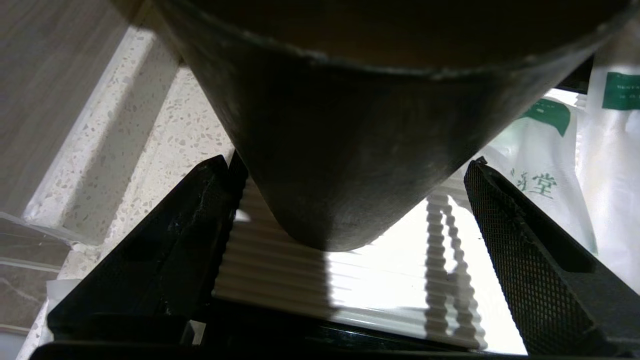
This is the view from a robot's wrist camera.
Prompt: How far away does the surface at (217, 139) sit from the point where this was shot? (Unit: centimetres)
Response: 23.5

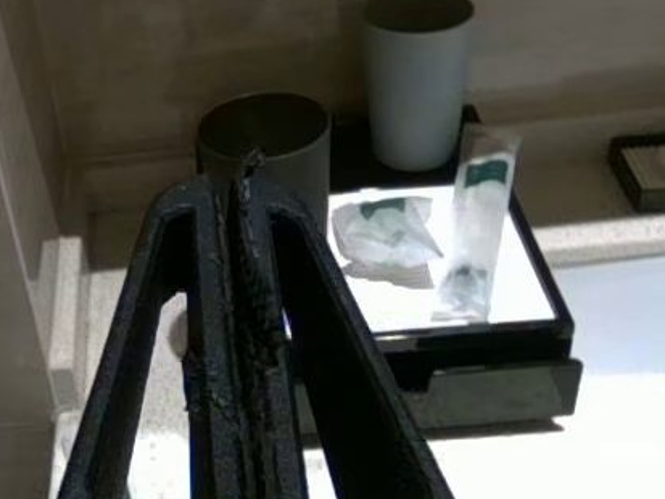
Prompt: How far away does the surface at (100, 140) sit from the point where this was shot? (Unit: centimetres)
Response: 81.3

